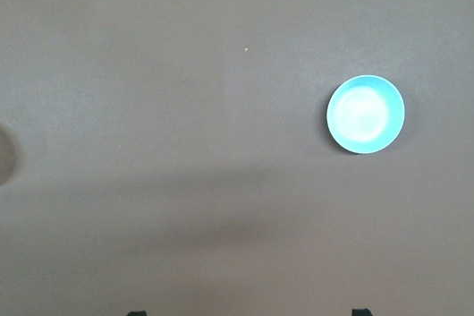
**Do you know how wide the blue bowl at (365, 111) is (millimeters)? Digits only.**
121

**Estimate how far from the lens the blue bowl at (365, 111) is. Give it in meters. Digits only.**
0.569

